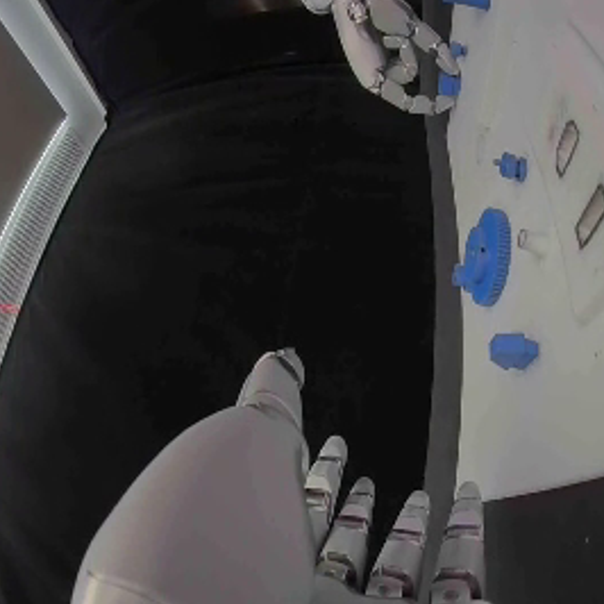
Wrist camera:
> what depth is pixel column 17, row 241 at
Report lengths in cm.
Approx. 140.7 centimetres
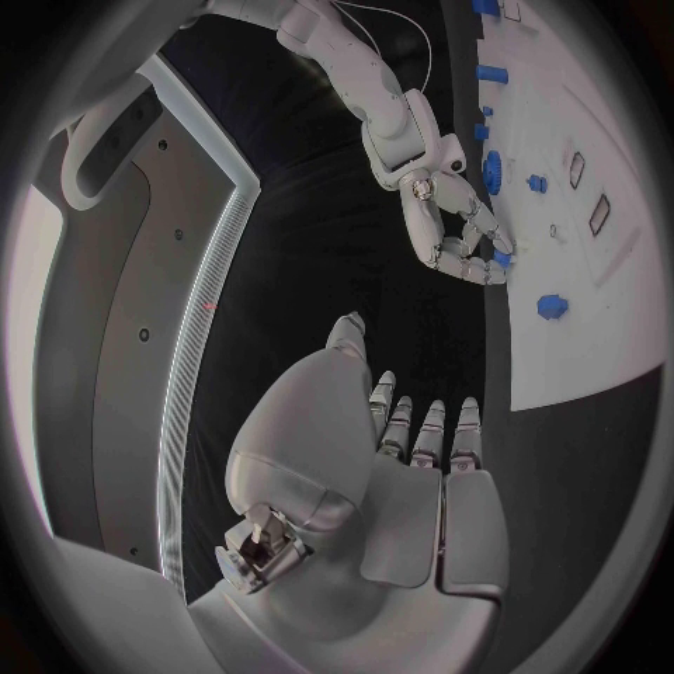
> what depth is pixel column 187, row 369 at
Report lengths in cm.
Approx. 147.8 centimetres
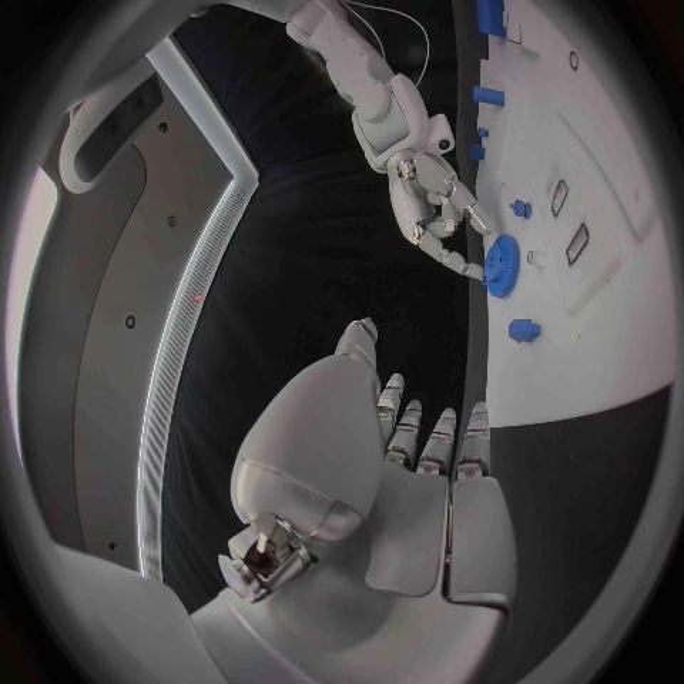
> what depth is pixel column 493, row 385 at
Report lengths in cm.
Approx. 19.7 centimetres
